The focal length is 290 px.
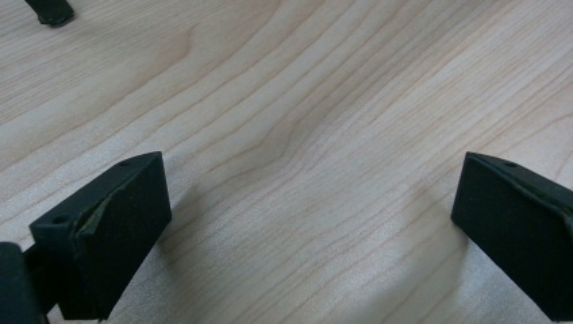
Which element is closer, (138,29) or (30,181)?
(30,181)

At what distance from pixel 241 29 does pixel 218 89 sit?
2.5 cm

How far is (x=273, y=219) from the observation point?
2.77 inches

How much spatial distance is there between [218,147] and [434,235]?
58 mm

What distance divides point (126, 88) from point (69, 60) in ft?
0.08

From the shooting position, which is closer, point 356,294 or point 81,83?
point 356,294

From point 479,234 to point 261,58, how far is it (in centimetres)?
7.4

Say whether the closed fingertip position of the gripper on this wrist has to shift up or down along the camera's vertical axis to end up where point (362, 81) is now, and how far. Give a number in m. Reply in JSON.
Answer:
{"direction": "up", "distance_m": 0.026}

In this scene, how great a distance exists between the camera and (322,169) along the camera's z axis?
0.08 meters

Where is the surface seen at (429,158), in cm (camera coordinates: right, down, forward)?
(3.8, -0.1, 7.7)

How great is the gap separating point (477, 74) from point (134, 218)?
0.10 m

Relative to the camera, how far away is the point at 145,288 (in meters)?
0.06

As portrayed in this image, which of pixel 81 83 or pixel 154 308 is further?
pixel 81 83

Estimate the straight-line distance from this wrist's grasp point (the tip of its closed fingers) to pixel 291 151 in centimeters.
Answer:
3.5

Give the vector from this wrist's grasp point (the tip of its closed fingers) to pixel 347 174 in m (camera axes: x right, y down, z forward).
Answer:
(0.006, 0.001, -0.036)

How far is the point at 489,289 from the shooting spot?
0.06 metres

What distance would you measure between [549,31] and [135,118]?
0.13 metres

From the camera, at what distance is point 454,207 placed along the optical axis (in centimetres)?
6.6

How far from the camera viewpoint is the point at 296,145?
7.9 cm

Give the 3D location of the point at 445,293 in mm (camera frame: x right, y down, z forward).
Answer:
(35, 29, 64)

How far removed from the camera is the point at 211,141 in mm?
79

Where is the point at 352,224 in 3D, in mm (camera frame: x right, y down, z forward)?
(16, 15, 70)

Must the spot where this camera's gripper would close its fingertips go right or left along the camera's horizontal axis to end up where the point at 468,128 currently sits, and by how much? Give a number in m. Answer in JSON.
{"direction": "right", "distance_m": 0.041}

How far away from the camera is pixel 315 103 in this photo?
0.276 feet

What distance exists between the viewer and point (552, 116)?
0.08 metres
